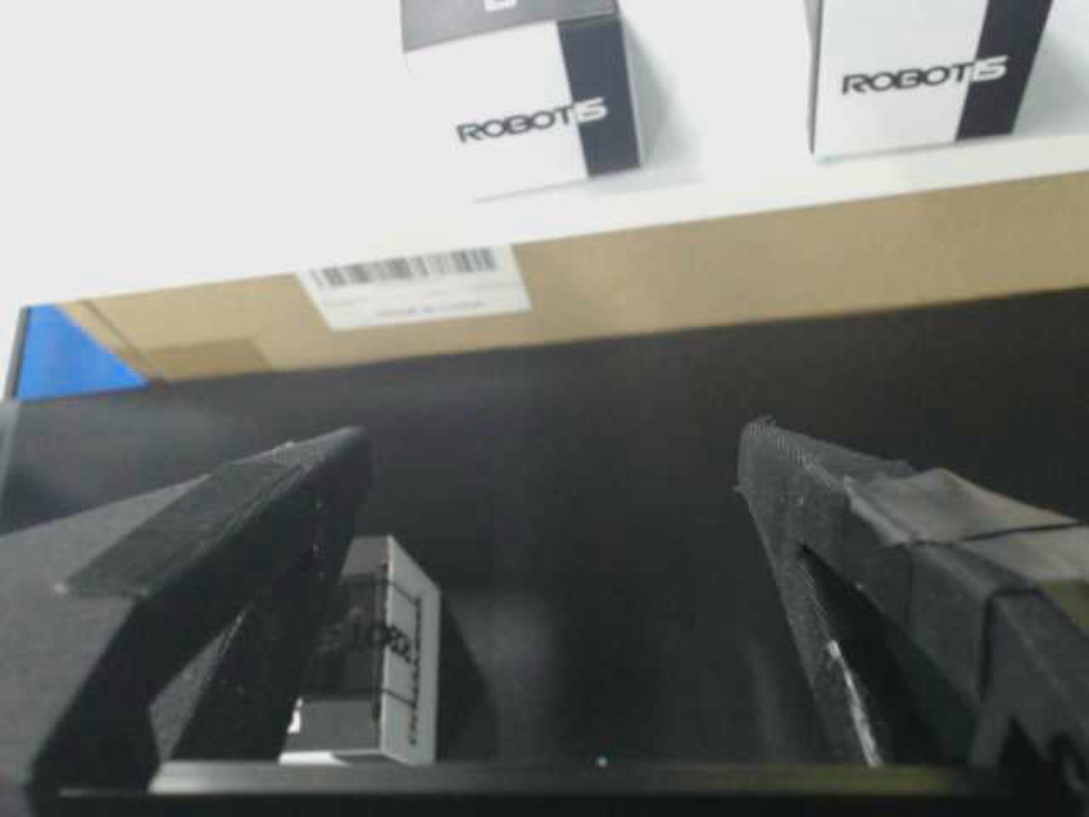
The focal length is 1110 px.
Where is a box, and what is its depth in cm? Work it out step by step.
Location: (523, 77)
Opposite edges: (425, 101), (629, 72)
Size in pixels = sqrt((629 - 425)**2 + (101 - 72)**2) = 206 px
Actual size ~ 4.6 cm
Distance = focal length * actual size / size in pixels = 1110 * 4.6 / 206 = 24.8 cm
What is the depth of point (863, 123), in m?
0.259
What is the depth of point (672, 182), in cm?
27.7
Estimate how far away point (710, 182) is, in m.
0.276
